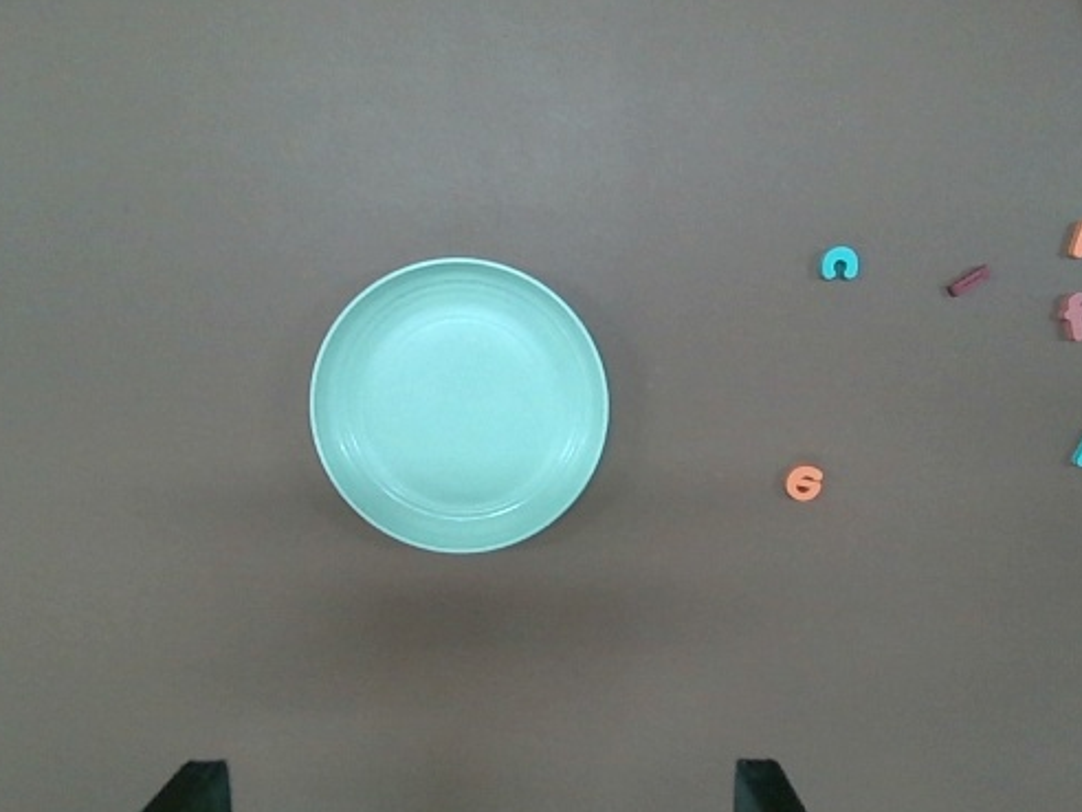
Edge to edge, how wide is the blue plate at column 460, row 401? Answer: 0.196 m
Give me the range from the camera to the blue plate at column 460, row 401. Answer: 0.583 m
